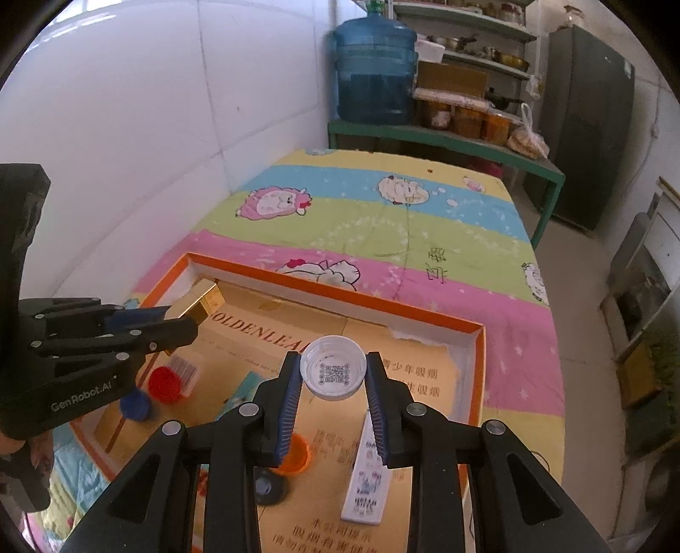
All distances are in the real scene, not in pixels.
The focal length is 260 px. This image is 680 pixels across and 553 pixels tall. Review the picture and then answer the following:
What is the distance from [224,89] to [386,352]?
0.468 meters

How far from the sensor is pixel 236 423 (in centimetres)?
6.9

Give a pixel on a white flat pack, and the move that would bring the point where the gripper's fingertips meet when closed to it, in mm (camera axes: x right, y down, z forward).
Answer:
(365,480), offset (17, 80, 1)

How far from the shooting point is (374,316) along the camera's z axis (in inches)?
8.53

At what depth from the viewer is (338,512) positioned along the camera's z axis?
0.406ft

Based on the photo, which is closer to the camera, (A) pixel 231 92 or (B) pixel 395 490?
(B) pixel 395 490

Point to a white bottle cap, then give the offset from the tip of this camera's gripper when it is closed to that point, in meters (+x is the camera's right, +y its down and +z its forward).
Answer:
[334,368], offset (-0.002, -0.001, -0.013)

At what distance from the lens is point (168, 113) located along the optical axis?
24.6cm

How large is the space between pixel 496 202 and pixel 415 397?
391 millimetres

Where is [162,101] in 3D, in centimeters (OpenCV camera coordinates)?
(-23.5, -25.7, 22.6)

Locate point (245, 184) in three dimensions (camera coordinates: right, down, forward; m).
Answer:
(-0.171, -0.203, 0.449)

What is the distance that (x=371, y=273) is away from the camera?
0.267 meters

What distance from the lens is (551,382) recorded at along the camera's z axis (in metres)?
0.171

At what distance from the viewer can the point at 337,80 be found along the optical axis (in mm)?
698

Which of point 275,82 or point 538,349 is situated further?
point 275,82

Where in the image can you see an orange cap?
(293, 457)

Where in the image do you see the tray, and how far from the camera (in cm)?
(340, 297), 21.8 cm

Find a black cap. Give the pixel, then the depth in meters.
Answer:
(267, 488), 0.125 meters

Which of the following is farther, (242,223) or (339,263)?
(242,223)

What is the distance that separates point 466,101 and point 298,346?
876 mm

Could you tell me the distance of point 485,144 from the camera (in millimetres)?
625

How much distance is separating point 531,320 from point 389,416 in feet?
0.777
